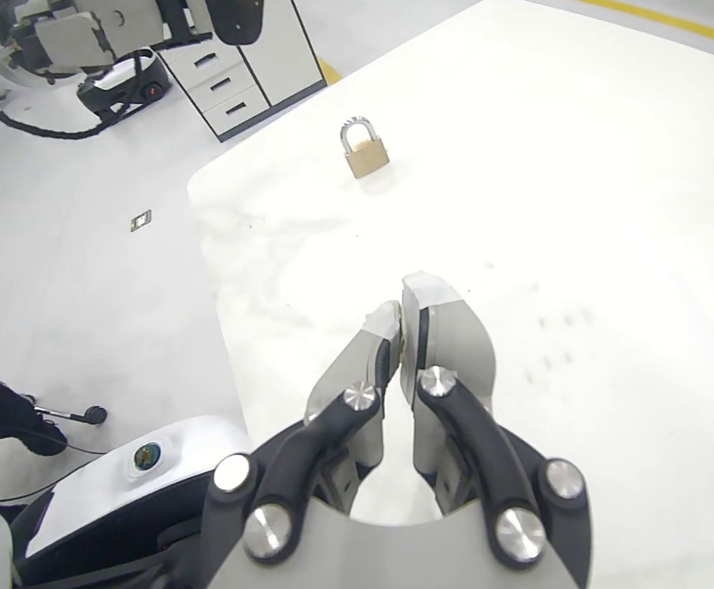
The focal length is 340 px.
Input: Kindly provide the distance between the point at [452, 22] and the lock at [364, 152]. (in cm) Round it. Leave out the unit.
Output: 36
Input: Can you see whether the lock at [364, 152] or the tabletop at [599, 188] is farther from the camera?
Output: lock
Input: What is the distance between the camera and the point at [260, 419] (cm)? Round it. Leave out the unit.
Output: 28
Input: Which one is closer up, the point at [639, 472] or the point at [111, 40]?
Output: point at [639, 472]
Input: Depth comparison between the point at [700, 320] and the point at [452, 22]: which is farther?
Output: point at [452, 22]
